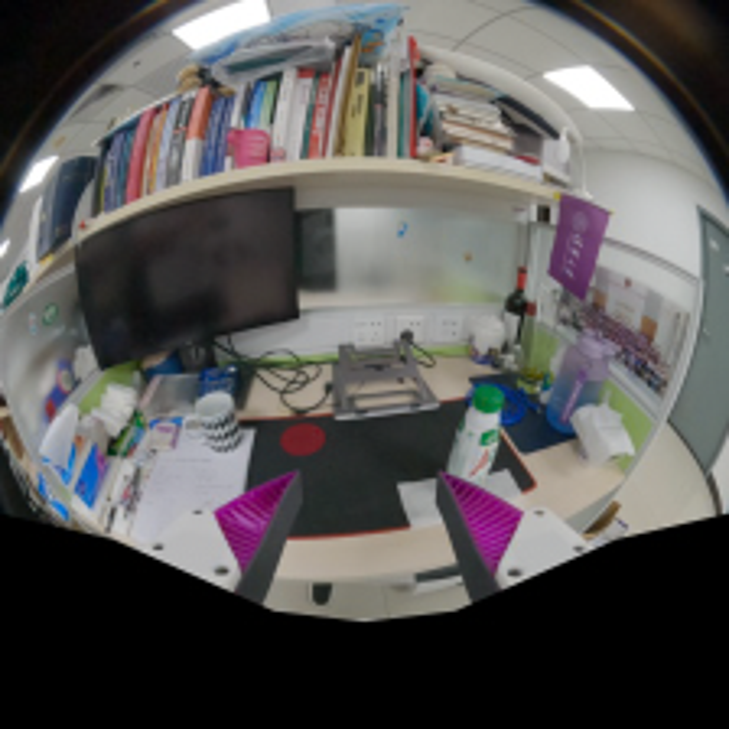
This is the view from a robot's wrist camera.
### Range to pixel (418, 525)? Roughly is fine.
0.38 m

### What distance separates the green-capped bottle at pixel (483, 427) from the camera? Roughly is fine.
0.33 m

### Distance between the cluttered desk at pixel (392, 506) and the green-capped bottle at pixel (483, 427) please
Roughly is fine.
0.19 m

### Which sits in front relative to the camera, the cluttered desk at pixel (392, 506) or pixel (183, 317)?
The cluttered desk at pixel (392, 506)

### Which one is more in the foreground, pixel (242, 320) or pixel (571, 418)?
Pixel (571, 418)

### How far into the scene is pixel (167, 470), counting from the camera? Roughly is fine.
0.42 m

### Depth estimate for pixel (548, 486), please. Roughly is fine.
0.40 m

